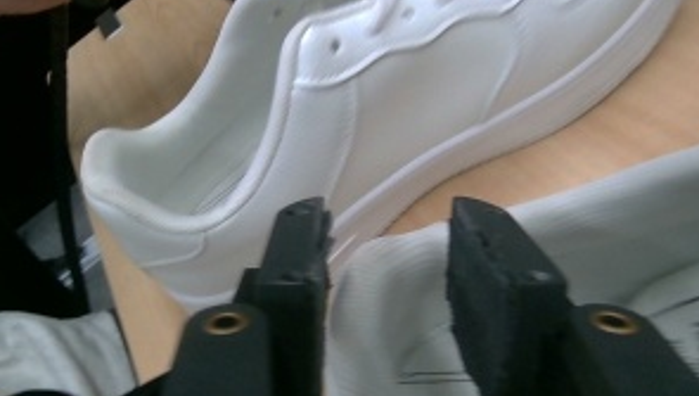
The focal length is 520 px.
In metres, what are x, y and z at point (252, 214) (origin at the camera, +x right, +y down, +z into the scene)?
(-0.034, 0.006, 0.182)

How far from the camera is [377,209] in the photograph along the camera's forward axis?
219 millimetres

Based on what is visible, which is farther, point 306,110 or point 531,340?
point 306,110

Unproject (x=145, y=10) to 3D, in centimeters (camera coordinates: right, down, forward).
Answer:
(-18.6, -17.0, 47.1)

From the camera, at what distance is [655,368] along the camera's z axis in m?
0.06

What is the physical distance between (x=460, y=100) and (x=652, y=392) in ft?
0.51

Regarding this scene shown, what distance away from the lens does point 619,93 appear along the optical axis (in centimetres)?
23.2

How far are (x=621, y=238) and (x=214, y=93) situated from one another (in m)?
0.16

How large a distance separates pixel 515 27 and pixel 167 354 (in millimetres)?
214

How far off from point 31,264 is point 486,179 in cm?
39.7

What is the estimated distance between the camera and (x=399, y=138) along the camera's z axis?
0.20 metres

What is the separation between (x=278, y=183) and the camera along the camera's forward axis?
180mm

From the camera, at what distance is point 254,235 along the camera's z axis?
0.19 metres

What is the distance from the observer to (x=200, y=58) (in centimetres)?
38.8

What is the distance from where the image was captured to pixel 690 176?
4.24 inches

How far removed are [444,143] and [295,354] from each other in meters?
0.15

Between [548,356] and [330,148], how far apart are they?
120 mm

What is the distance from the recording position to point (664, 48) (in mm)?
236

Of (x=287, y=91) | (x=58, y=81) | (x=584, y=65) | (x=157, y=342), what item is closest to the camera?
(x=287, y=91)

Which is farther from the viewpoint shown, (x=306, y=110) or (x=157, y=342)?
(x=157, y=342)

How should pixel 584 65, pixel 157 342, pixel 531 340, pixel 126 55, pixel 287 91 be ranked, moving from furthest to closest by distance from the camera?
1. pixel 126 55
2. pixel 157 342
3. pixel 584 65
4. pixel 287 91
5. pixel 531 340

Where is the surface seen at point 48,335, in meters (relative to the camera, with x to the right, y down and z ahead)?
(-0.165, 0.075, 0.278)

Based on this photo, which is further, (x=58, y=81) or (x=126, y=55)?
(x=126, y=55)
